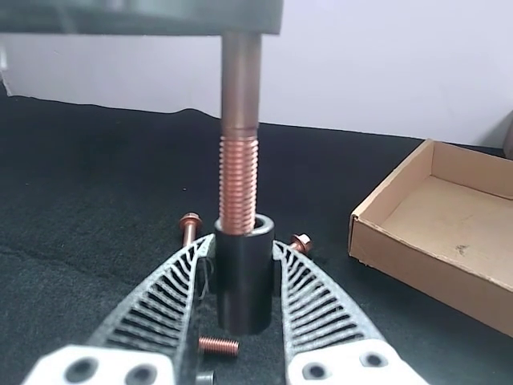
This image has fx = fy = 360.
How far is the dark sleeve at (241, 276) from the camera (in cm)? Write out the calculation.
Actual size ≈ 1.9 cm
Edge pixels: (214, 276), (272, 276)
Size in the image = 272 − 214 = 58 px
Depth = focal length × actual size ÷ size in the image = 360 × 1.9 ÷ 58 = 11.8 cm
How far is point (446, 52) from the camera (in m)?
0.381
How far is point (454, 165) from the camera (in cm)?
34.5
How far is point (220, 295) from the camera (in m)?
0.122
